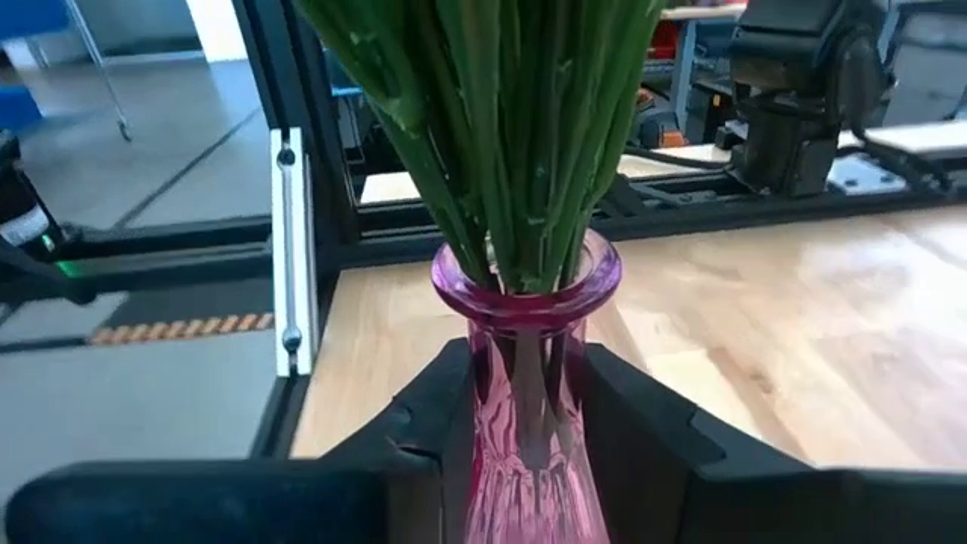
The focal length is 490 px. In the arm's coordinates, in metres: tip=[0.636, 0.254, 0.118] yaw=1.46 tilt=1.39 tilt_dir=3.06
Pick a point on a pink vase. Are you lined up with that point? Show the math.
Pink vase: at (535, 505)
Going straight down, the gripper lands: below the picture
Error right in the picture ~ -0.003 m
Error up in the picture ~ -0.018 m, after correcting for the viewing angle (in raw pixels, the point is above the landing spot)
Picture right, in the arm's axes = (cos(yaw), sin(yaw)) = (cos(1.46), sin(1.46)) = (0.111, 0.994)
Picture up, in the arm's axes = (-sin(yaw), cos(yaw)) = (-0.994, 0.111)
Move = error right * picture right + error up * picture up = -0.003 * (0.111, 0.994) + (-0.018) * (-0.994, 0.111) = (0.018, -0.005) m
Goal = tip + move = (0.636, 0.254) + (0.018, -0.005) = (0.654, 0.249) m
Length of the move = sqrt(0.018**2 + (-0.005)**2) = 0.019 m
Lined up (within 0.02 m)? 0.019 < 0.02, so yes
